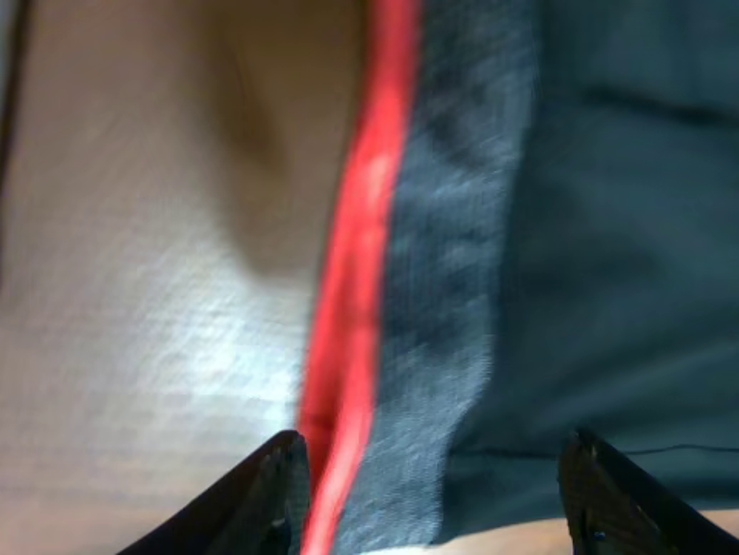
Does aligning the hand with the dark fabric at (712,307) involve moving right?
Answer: Yes.
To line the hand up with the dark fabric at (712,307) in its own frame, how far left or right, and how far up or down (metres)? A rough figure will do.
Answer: 0.11 metres right / 0.03 metres down.
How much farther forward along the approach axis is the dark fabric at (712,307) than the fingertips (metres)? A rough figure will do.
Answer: 0.11 metres.
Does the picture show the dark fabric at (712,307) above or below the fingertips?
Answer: Above.
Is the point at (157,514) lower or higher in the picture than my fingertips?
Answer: Lower.
